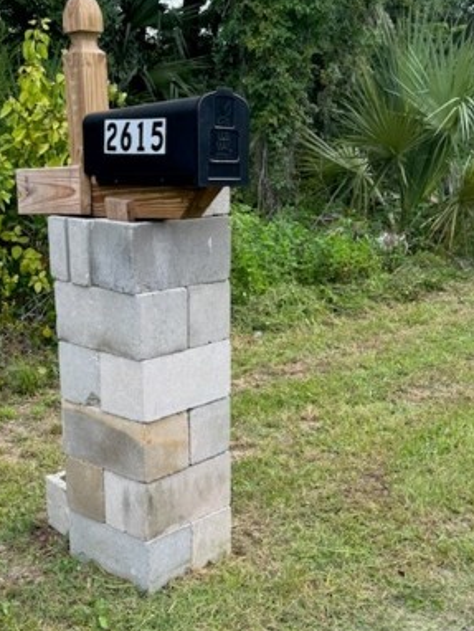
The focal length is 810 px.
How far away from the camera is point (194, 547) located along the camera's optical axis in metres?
2.32

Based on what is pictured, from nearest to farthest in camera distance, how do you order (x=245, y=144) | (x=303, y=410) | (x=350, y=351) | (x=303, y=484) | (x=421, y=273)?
(x=245, y=144)
(x=303, y=484)
(x=303, y=410)
(x=350, y=351)
(x=421, y=273)

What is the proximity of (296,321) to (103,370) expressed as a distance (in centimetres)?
314

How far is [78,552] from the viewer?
7.77 feet

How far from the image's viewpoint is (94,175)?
6.95 ft

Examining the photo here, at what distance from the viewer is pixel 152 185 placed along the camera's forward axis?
6.60 ft

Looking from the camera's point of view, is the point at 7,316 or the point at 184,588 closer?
the point at 184,588

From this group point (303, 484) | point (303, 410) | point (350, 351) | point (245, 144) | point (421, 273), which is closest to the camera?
point (245, 144)

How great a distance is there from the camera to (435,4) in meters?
8.07

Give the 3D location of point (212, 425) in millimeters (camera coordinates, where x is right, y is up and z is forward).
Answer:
(-73, -321, 2345)

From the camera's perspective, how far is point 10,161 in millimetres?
4061

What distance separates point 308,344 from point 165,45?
166 inches

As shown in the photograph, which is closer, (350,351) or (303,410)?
(303,410)

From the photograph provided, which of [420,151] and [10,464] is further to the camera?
[420,151]

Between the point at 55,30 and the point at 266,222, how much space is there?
2.95 metres

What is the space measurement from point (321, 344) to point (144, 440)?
2816mm

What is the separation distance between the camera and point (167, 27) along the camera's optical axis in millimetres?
7858

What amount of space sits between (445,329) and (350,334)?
629mm

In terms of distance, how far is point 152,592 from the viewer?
7.16 feet

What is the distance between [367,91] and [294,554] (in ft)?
16.6

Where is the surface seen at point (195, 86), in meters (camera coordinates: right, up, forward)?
(-0.38, 2.03, 7.48)

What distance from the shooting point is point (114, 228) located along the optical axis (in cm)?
207

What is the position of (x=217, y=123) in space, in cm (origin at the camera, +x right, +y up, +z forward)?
(-5, 43, 190)
